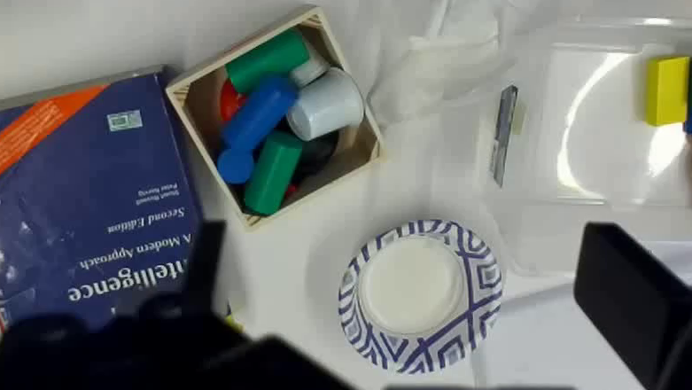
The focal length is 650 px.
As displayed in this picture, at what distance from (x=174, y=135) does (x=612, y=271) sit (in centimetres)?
41.3

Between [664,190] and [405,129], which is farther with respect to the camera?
[664,190]

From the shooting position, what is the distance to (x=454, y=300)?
2.053ft

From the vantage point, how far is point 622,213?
655 millimetres

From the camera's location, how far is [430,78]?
572 mm

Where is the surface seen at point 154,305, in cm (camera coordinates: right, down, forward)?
(-3.4, 2.0, 11.3)

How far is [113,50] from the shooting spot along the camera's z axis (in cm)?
51.5

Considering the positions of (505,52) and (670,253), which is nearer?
(505,52)

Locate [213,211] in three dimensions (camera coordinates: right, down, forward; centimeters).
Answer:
(-11.7, 1.5, 56.7)

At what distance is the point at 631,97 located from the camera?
0.62 metres

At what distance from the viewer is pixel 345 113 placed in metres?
0.50

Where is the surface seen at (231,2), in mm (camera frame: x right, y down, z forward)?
(-94, -159, 522)

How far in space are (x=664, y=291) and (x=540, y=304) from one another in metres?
0.55

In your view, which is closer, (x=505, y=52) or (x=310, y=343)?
(x=505, y=52)

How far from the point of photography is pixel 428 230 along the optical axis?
0.58 metres

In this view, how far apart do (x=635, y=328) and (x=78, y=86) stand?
1.520ft

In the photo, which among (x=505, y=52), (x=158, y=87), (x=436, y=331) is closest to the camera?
(x=158, y=87)

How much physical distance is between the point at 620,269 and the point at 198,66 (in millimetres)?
434

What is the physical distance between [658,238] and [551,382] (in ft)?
0.58

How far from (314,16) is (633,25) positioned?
0.30 meters

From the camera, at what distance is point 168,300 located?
0.377 ft

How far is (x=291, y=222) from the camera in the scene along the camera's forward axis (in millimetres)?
591

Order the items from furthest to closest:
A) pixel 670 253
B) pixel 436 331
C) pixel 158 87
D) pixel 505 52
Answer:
pixel 670 253, pixel 436 331, pixel 505 52, pixel 158 87
